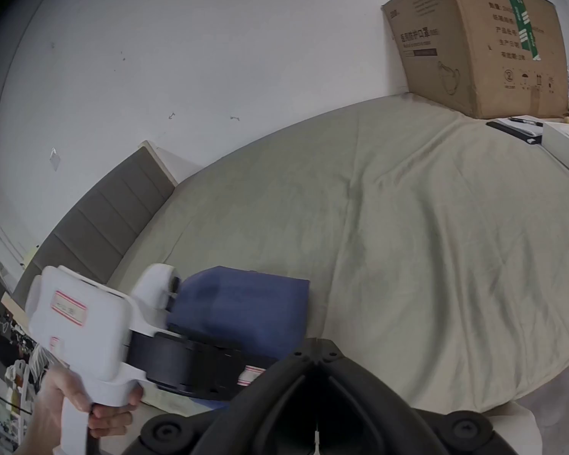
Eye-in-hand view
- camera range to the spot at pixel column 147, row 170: 113.7 cm.
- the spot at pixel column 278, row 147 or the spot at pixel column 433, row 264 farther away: The spot at pixel column 278, row 147.
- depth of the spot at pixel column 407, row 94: 82.9 cm.
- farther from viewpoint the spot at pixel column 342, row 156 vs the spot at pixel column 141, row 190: The spot at pixel column 141, row 190.
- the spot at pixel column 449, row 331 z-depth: 14.5 cm.
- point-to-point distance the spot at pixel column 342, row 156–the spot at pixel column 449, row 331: 44.9 cm.
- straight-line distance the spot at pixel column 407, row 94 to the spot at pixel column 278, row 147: 70.8 cm.
